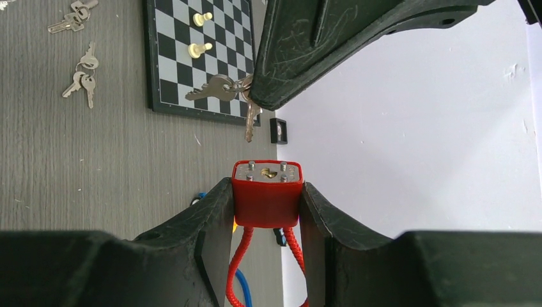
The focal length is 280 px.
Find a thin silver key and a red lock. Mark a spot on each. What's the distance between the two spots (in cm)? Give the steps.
Thin silver key: pixel (89, 62), depth ≈ 33.3 cm
Red lock: pixel (266, 179), depth ≈ 12.9 cm
Difference in the image plane ≈ 25.3 cm
Depth difference = 33.3 - 12.9 = 20.4 cm
Straight-line distance = √(difference in the image plane² + depth difference²) = √(25.3² + 20.4²) = 32.5 cm
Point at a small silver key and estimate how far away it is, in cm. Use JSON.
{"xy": [213, 89], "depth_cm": 14.1}
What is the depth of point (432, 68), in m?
0.657
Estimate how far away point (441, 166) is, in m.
0.639
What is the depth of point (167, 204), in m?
0.430
